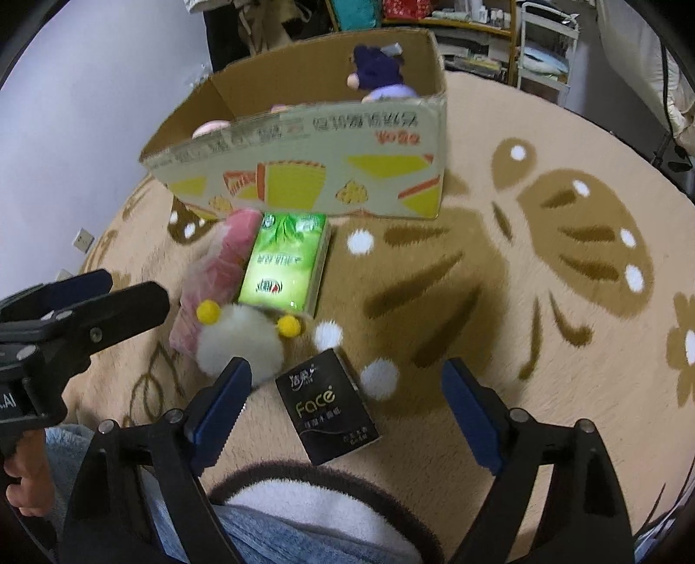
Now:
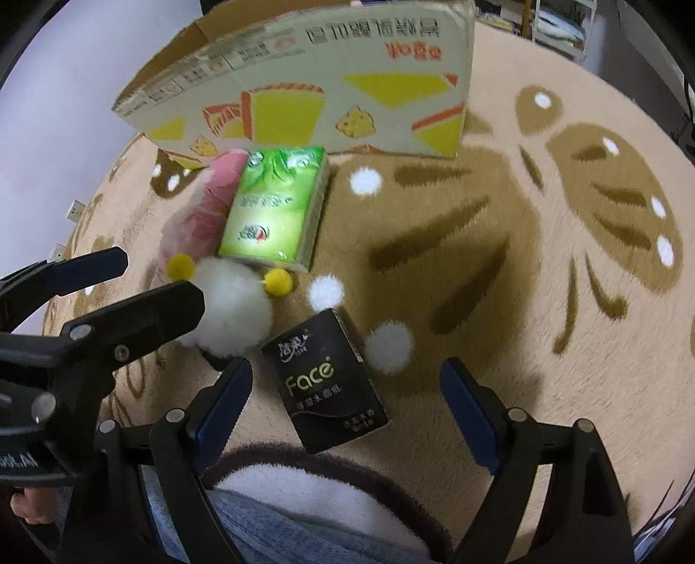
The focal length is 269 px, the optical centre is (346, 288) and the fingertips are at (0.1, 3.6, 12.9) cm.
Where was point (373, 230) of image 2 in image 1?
[366, 284]
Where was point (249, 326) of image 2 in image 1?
[265, 361]
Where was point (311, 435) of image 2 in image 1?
[316, 449]
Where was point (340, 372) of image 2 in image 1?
[339, 397]
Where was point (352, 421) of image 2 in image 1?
[349, 436]
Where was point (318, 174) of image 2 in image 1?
[321, 237]
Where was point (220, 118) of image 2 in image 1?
[238, 182]
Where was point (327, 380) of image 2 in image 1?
[329, 404]
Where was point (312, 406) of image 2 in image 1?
[317, 425]
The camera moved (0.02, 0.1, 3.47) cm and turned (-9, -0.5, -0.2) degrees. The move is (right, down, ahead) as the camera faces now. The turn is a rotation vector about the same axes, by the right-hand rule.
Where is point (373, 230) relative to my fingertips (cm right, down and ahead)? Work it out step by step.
In image 1: (366, 284)
Lens distortion: too large to triangulate
Estimated depth ≈ 15.3 cm
Right of the camera = (x - centre x) * depth / focal length = (373 - 346) * 15.3 / 269 = 1.5 cm
Down from the camera = (y - centre y) * depth / focal length = (230 - 288) * 15.3 / 269 = -3.3 cm
Offset = (right, down, depth) - fingertips = (1.5, -3.3, 15.3) - (0.1, 3.6, 12.9) = (1.4, -6.9, 2.4) cm
Between the fingers? no
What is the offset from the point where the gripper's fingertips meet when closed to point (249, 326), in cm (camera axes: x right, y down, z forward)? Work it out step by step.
In image 1: (265, 361)
Lens distortion: small
Without the rotation = (265, 361) rotated by (9, 0.5, 0.2) degrees = (270, 317)
Shift in x = 270 - 249 = 21 px
Pixels from centre = 270 - 346 = -76 px
Depth = (focal length * move right - pixels from centre * move ahead) / shift = (269 * 0.02 - (-76) * 3.47) / 21 = (5.38 - (-263.72)) / 21 = 269.1 / 21 = 12.8 cm
Right of the camera ≈ -4.9 cm
Down from the camera ≈ 1.9 cm
Offset = (right, down, depth) - fingertips = (-4.9, 1.9, 12.8) - (0.1, 3.6, 12.9) = (-5.0, -1.7, -0.1) cm
Between the fingers? maybe
